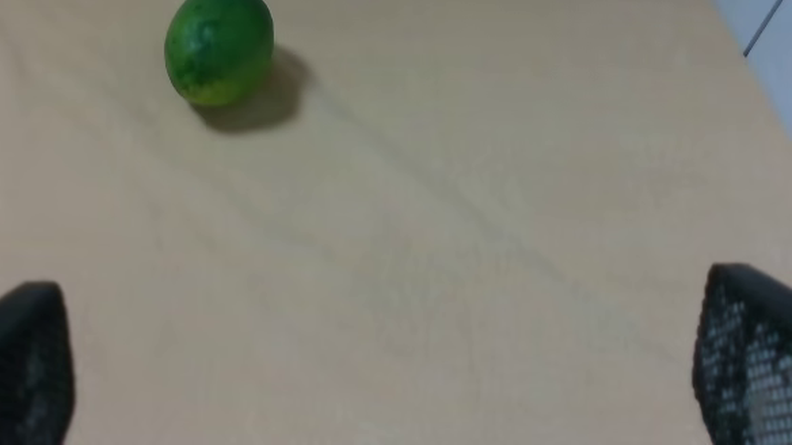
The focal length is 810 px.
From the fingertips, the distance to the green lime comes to 35 cm.
